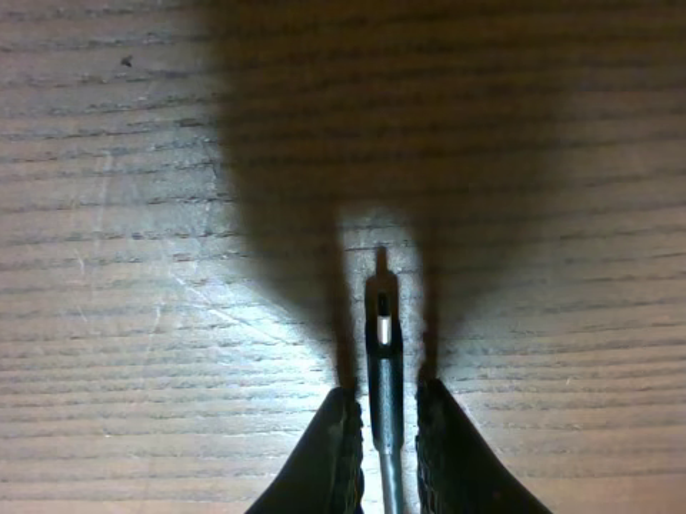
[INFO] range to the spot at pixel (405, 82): 65 mm.
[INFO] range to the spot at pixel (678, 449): 107 mm.
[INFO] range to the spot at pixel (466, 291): 84 mm.
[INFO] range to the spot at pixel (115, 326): 91 mm.
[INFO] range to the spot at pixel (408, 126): 68 mm.
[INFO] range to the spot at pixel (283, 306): 87 mm.
